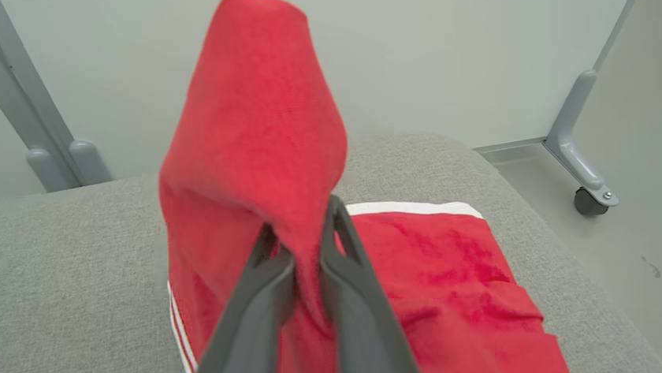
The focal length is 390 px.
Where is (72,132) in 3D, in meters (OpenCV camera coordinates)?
(-0.420, -0.087, 0.588)

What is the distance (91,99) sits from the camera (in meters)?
0.557

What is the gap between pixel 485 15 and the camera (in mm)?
653

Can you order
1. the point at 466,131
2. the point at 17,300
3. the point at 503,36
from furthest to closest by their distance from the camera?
1. the point at 466,131
2. the point at 503,36
3. the point at 17,300

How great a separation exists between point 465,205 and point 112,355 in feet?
0.937

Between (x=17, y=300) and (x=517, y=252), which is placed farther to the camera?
(x=517, y=252)

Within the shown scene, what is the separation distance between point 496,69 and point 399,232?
57.3cm

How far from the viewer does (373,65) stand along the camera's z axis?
0.658 m

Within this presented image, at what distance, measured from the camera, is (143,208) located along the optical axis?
34.1 cm

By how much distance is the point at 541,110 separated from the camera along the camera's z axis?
854 mm

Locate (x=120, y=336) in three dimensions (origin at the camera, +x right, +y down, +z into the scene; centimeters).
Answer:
(-14.2, 10.2, 25.2)

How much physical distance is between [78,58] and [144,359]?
46.2 centimetres

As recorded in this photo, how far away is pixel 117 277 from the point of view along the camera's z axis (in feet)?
0.928

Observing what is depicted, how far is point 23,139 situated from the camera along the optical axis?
567mm

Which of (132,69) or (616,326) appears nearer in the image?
(616,326)

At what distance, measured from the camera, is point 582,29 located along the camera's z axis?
73.0 cm

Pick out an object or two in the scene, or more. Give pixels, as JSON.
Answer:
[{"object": "garment", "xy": [262, 138]}]

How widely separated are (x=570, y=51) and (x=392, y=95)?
1.153 feet
